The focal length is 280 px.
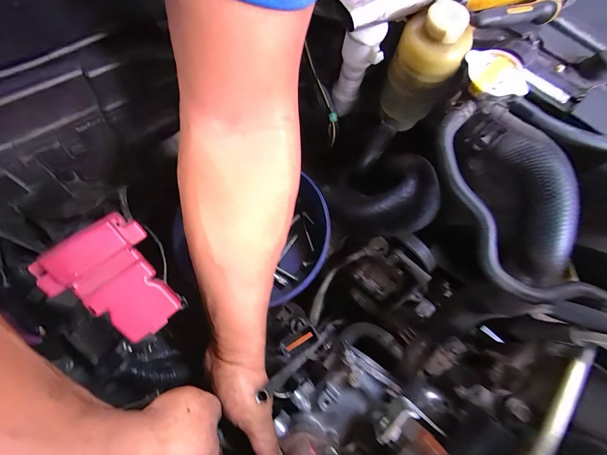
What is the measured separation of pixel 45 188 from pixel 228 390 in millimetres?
264

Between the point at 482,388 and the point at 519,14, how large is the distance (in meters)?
0.38

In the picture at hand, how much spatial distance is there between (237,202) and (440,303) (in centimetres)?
39.0

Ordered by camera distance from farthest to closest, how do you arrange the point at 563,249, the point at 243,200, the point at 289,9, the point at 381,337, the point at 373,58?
the point at 381,337
the point at 373,58
the point at 563,249
the point at 243,200
the point at 289,9

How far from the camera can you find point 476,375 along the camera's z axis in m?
0.30

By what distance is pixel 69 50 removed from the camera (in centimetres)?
22.3

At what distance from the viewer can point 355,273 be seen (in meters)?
0.45

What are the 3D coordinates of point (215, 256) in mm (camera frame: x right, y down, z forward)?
(-75, 25, 239)

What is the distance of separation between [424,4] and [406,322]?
1.275ft

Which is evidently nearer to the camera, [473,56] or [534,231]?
[473,56]

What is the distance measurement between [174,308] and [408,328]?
1.029 ft

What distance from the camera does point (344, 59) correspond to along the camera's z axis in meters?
0.33

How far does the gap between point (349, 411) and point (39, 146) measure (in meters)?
0.40

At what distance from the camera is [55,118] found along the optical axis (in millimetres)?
236

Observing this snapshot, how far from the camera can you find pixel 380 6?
269mm

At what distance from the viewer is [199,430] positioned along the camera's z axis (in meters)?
0.22

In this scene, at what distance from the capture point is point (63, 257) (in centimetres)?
21.2

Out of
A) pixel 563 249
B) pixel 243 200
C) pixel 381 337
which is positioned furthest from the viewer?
pixel 381 337

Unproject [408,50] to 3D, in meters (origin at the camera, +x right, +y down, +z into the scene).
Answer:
(0.113, -0.191, 0.301)

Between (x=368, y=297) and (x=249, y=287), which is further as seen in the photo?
(x=368, y=297)

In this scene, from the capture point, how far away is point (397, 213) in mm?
369

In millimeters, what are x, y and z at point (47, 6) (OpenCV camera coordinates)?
(-228, -197, 248)

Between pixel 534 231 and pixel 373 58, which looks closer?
pixel 534 231
